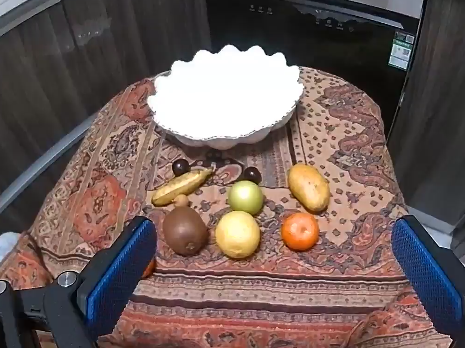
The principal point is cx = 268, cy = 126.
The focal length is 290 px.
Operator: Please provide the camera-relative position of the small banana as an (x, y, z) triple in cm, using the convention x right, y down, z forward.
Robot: (-13.0, 7.4, 40.7)
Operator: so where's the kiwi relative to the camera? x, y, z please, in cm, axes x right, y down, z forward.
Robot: (-10.7, 12.0, 32.3)
